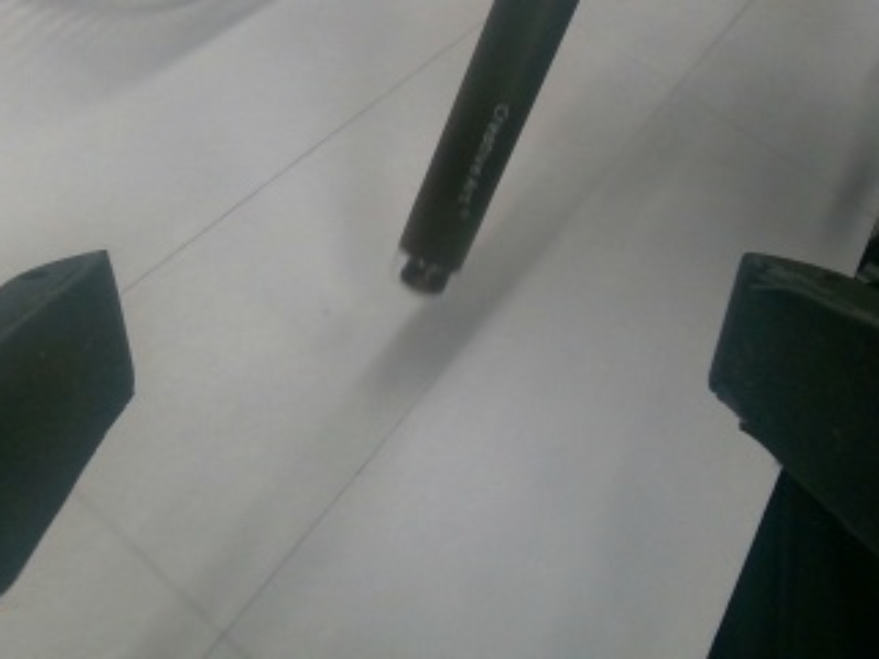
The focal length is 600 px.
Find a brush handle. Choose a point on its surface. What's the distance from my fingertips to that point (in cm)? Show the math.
Where the fingertips would meet: pixel (408, 304), depth ≈ 10.8 cm
Brush handle: pixel (479, 138), depth ≈ 14.6 cm
Forward = object depth - fingertip depth = 14.6 - 10.8 = 3.8 cm
Right of the fingertips ≈ 1.9 cm
Down from the fingertips ≈ -4.2 cm
Straight-line distance = sqrt(forward^2 + right^2 + down^2) = sqrt(3.8^2 + 1.9^2 + (-4.2)^2) = 6.0 cm
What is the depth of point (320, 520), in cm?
16.7
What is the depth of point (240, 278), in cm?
19.8
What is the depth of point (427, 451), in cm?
18.2
